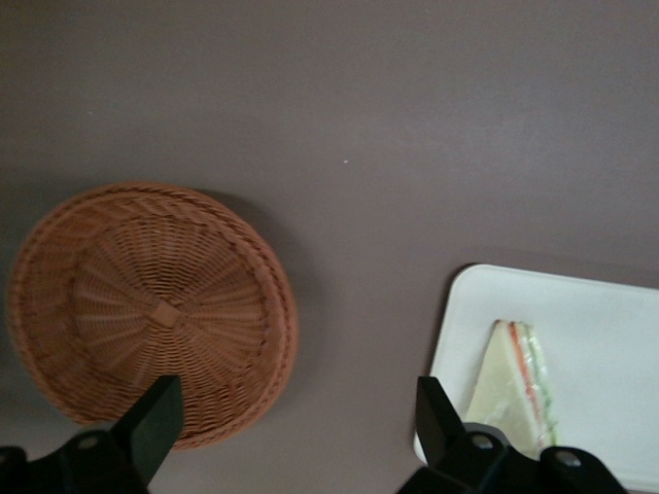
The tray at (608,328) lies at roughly 47 cm from the camera.
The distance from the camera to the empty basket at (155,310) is 44 cm.
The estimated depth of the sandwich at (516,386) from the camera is 43 cm.
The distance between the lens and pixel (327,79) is 40 cm.
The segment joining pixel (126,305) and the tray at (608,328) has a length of 56 cm.
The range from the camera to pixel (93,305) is 44 cm.
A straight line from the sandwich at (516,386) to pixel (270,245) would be 31 cm long.
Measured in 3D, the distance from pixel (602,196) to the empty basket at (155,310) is 51 cm.
